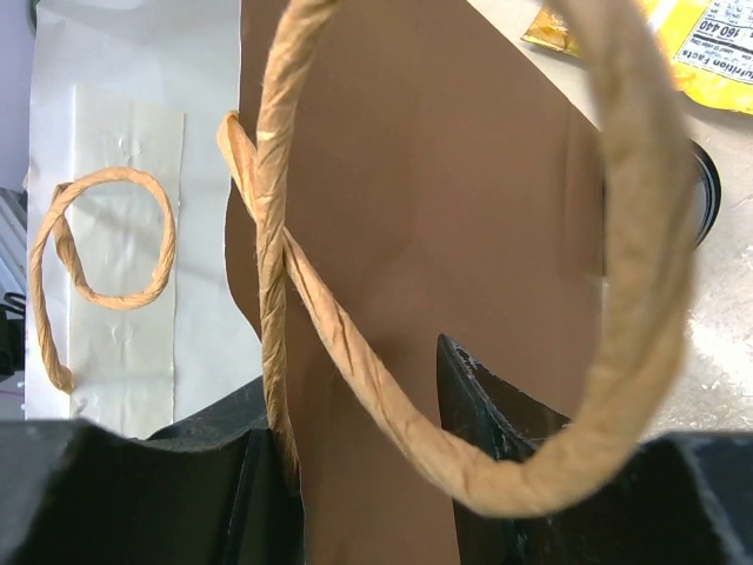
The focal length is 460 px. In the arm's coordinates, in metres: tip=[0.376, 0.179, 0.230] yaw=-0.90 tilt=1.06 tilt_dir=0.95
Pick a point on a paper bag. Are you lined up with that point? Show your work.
Paper bag: at (445, 188)
Going straight down, the gripper lands at: (514, 343)
Gap right in the image ≈ 0.014 m, ignoring height (the point only appears left of the landing spot because of the viewpoint)
Gap up in the image ≈ 0.056 m
Image right, in the arm's axes = (cos(yaw), sin(yaw)) = (cos(-0.90), sin(-0.90)) = (0.622, -0.783)
Image up, in the arm's axes = (-sin(yaw), cos(yaw)) = (0.783, 0.622)
Move = gap right * image right + gap up * image up = 0.014 * (0.622, -0.783) + 0.056 * (0.783, 0.622) = (0.053, 0.024) m
New position = tip + move = (0.376, 0.179) + (0.053, 0.024) = (0.429, 0.203) m
Distance to move = sqrt(0.053^2 + 0.024^2) = 0.058 m
Lined up (within 0.02 m)? 0.058 >= 0.02, so no
